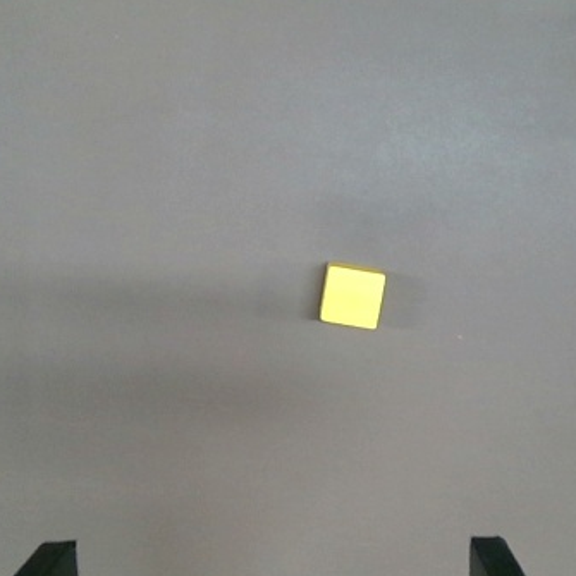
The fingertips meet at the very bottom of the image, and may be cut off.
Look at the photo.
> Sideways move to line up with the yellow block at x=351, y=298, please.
right: 4.3 cm
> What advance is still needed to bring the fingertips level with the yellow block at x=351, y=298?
about 42.1 cm
